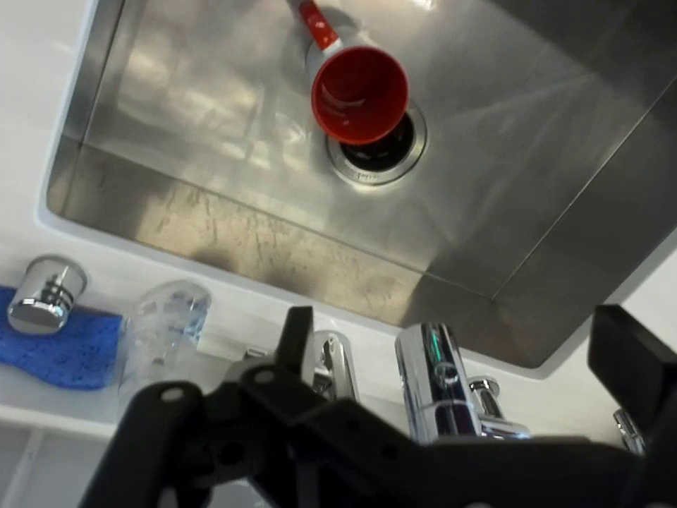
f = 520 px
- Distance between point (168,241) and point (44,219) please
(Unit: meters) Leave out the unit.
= 0.101
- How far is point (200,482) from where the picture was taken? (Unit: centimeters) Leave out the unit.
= 11.1
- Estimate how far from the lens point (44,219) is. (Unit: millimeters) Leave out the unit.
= 417
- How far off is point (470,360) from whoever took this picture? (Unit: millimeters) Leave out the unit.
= 570
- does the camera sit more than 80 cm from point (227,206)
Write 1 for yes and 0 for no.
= 0
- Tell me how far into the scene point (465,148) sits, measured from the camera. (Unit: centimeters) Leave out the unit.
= 61.7
